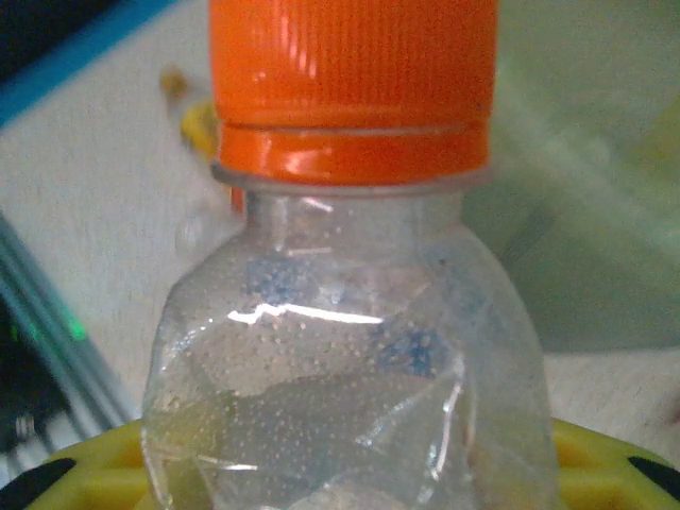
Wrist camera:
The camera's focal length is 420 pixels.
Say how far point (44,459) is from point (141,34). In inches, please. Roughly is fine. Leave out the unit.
20
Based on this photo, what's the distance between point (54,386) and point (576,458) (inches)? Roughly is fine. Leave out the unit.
18
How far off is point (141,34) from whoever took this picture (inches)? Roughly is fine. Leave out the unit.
21
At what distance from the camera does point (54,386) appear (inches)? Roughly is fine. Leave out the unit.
16
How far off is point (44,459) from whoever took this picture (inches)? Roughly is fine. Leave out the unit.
15
